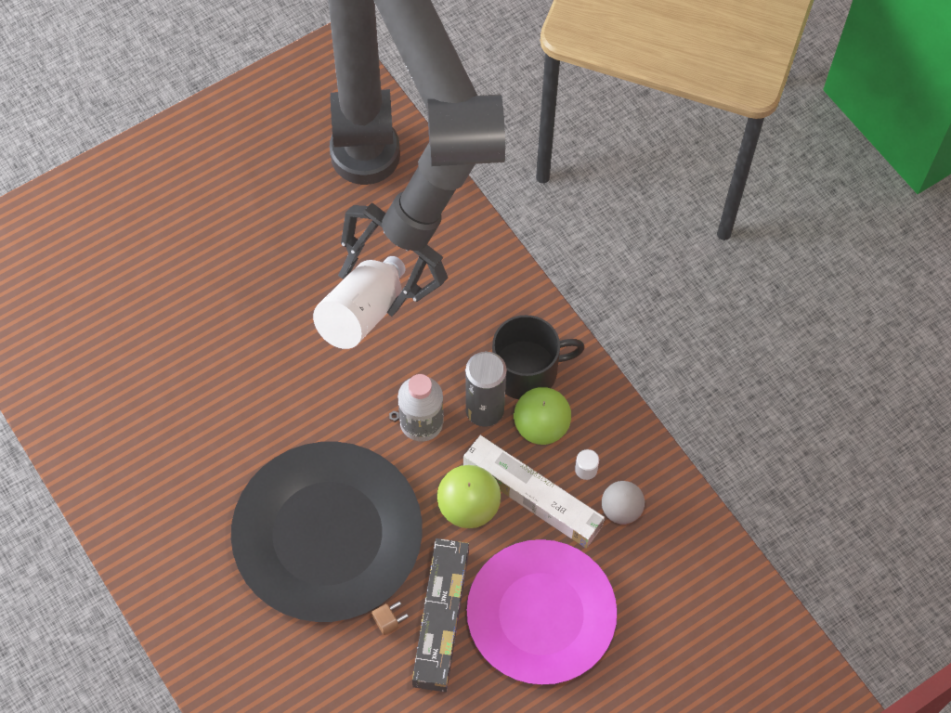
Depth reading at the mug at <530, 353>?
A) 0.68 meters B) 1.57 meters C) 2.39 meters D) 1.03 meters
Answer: C)
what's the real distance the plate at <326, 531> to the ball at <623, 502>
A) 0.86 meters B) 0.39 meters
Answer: B)
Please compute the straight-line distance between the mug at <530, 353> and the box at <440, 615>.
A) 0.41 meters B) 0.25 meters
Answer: A)
